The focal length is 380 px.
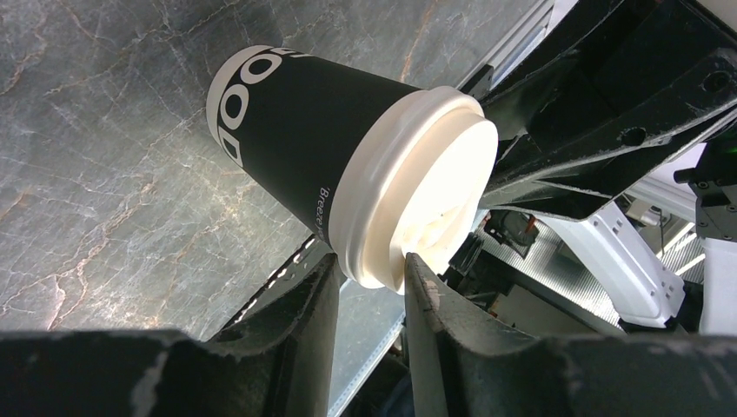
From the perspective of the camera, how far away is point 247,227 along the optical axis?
24.7 centimetres

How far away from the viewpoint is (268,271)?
294 mm

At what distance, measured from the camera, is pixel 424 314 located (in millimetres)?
85

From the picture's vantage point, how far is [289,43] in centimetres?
20.1

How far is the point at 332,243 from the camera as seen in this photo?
13.8cm

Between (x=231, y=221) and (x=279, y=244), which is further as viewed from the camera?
(x=279, y=244)

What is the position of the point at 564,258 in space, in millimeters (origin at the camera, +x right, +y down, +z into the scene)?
(1924, 494, 3790)

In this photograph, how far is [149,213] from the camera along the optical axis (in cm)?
18.3

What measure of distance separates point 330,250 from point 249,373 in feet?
1.04

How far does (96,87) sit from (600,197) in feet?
0.80

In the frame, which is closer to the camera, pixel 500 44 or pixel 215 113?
pixel 215 113

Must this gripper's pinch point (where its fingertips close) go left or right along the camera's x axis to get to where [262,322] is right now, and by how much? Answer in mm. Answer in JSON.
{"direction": "left", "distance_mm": 22}

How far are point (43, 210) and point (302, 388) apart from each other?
0.14 m

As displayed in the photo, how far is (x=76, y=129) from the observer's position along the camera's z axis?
5.51 inches

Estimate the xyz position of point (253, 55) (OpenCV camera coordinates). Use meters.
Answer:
(-0.057, -0.073, 0.176)

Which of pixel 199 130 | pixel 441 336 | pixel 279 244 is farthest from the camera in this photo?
pixel 279 244

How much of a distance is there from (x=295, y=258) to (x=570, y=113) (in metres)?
0.23

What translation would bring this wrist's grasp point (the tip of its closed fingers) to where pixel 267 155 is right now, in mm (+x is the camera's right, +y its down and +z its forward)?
(-42, -41, 4)

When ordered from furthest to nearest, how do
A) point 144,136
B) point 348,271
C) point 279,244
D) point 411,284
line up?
1. point 279,244
2. point 144,136
3. point 348,271
4. point 411,284

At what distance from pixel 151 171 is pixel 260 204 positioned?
0.08 m

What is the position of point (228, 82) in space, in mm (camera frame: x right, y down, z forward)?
(-67, -58, 170)

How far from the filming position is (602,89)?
190 mm

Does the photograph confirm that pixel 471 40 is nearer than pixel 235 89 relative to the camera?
No

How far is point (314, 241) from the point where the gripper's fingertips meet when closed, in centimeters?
18.7

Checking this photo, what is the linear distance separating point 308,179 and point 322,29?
0.12m

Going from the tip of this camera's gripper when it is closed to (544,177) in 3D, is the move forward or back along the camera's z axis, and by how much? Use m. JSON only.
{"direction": "forward", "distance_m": 0.037}

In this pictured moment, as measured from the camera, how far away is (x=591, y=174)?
0.20m
